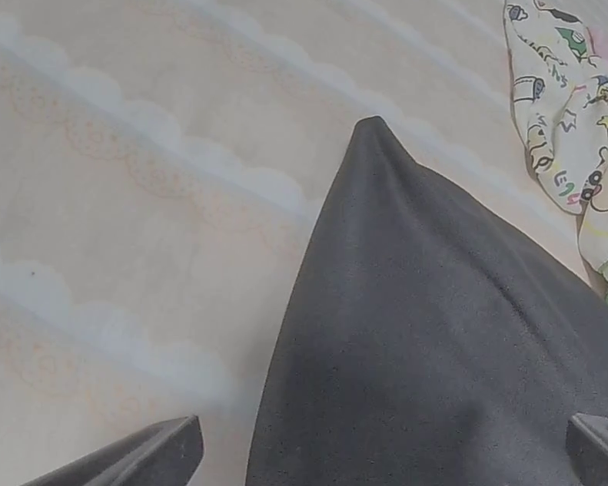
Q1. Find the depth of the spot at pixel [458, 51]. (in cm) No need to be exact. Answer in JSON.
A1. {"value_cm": 25}

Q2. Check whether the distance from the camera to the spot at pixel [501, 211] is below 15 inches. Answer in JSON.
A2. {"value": true}

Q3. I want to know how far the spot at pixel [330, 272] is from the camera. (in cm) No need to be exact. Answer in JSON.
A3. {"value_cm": 14}

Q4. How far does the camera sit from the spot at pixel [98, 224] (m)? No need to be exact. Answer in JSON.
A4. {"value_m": 0.13}

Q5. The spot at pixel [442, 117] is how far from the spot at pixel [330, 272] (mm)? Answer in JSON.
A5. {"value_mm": 133}

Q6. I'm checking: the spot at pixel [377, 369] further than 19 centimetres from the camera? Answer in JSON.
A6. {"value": false}

